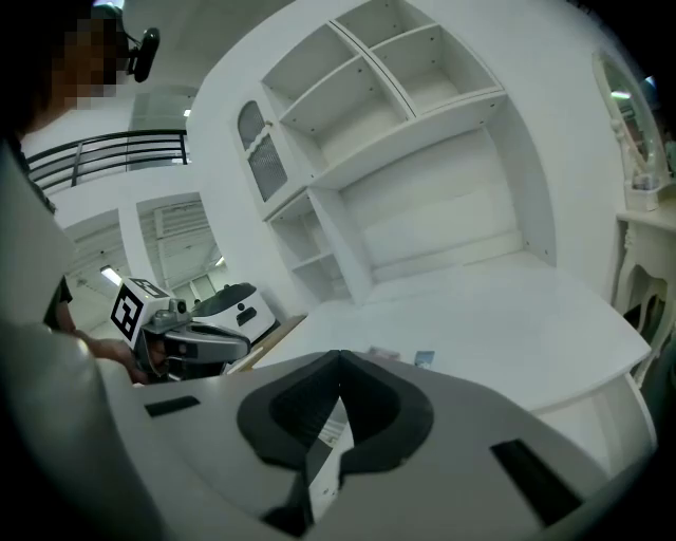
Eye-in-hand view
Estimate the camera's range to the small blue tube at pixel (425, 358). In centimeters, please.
27.7
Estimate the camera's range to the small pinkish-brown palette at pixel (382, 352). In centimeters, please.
34.2
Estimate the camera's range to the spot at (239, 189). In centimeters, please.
108.8
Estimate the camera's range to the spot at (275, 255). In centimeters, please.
112.2
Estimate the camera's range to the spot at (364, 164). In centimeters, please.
51.7
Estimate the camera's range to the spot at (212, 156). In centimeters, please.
113.5
